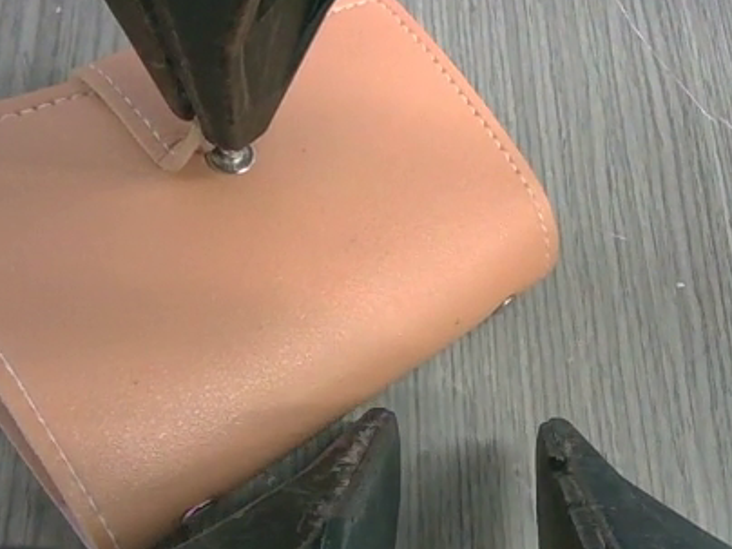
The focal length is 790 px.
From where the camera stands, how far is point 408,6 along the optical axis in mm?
205

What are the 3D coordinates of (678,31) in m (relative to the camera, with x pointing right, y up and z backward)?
(0.094, 0.073, -0.230)

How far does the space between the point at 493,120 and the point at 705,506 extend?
9.8 cm

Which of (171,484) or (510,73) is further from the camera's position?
(510,73)

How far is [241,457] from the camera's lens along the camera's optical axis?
133 mm

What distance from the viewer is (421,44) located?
17.0 cm

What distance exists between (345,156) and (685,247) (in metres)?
0.10

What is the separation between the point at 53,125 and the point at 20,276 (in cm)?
2.8

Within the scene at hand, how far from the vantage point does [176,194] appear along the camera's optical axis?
142 millimetres

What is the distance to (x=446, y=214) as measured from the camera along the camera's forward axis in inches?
6.08

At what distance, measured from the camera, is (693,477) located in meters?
0.17

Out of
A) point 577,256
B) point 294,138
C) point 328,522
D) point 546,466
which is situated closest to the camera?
point 328,522

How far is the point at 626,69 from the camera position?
217 mm

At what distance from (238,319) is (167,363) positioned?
0.01m

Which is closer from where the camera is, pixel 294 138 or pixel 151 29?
pixel 151 29

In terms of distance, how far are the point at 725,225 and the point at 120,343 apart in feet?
0.51

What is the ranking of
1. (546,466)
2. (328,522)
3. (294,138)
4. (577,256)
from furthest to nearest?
1. (577,256)
2. (294,138)
3. (546,466)
4. (328,522)

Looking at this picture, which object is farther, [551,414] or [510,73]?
[510,73]

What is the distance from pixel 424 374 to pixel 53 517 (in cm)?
7.2

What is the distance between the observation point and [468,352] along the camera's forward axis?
0.17 meters

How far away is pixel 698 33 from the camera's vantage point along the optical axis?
0.23 meters

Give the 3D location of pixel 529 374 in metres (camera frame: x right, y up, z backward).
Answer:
(0.036, -0.022, -0.168)

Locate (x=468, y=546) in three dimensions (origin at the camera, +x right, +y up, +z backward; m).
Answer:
(0.020, -0.053, -0.149)
